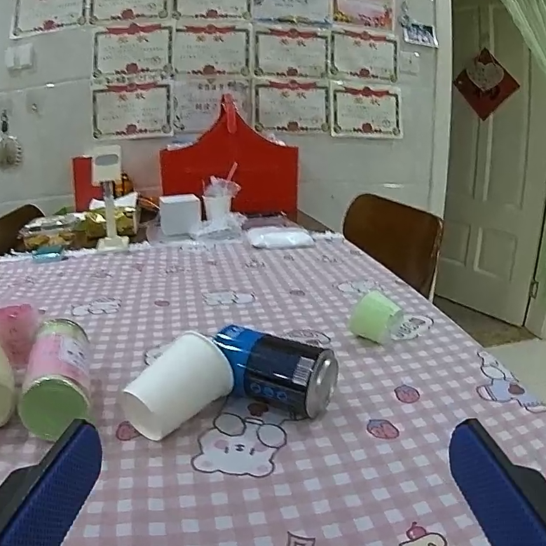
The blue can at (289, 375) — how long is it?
10.0 centimetres
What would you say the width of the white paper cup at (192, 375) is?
5.9 centimetres
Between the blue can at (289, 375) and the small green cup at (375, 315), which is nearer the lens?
the blue can
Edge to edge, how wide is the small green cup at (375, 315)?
5.3 centimetres
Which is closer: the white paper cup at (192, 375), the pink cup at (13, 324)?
the white paper cup
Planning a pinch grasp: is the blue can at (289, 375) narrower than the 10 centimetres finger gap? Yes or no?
yes
